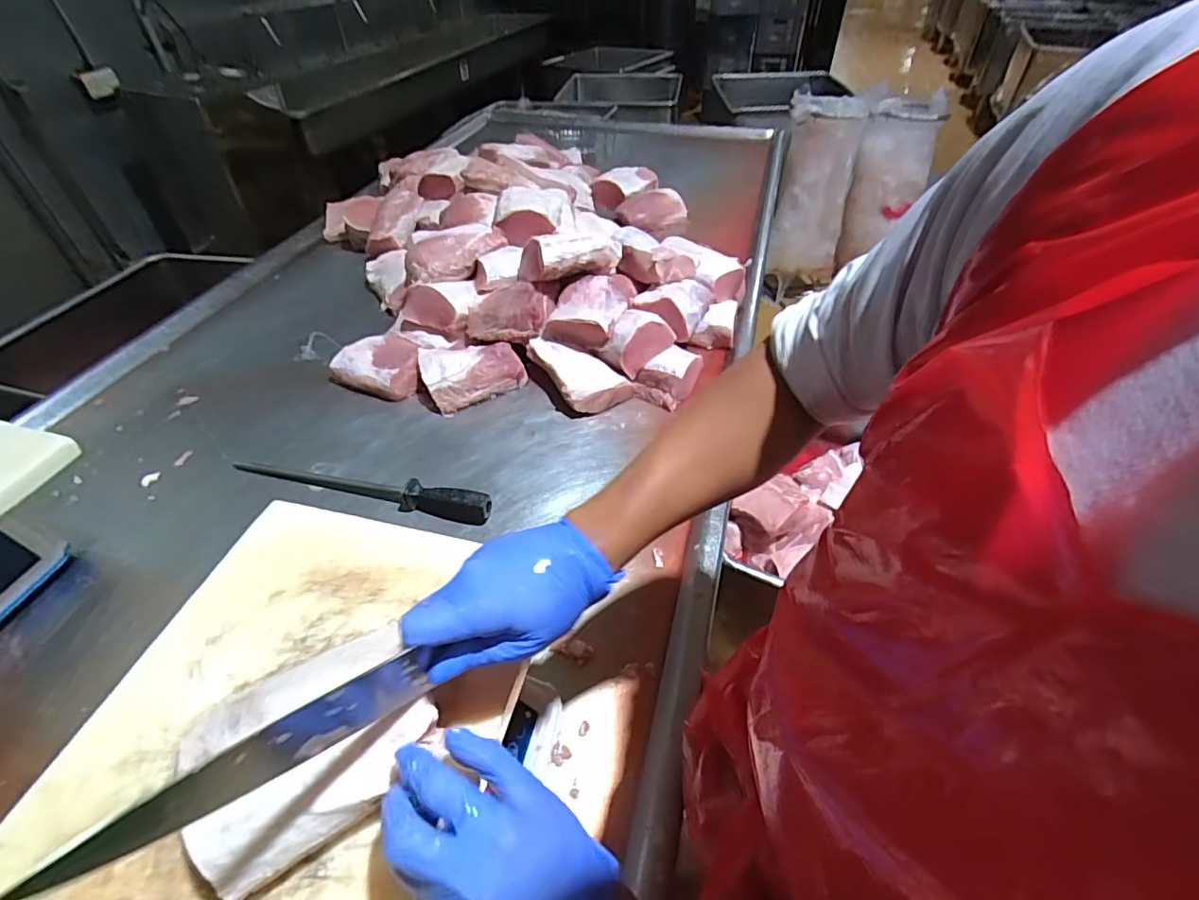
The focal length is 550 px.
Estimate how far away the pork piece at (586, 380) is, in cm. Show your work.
Edges: (530, 340), (620, 403)
Physical span: about 18.4 cm
Apparent span = sqrt((620 - 530)^2 + (403 - 340)^2) = 110 px
Depth = focal length * physical span / apparent span = 550 * 18.4 / 110 = 92.0 cm
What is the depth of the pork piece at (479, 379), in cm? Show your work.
Edges: (424, 386), (514, 351)
Physical span: about 16.4 cm
Apparent span = sqrt((514 - 424)^2 + (386 - 351)^2) = 97 px
Depth = focal length * physical span / apparent span = 550 * 16.4 / 97 = 93.0 cm
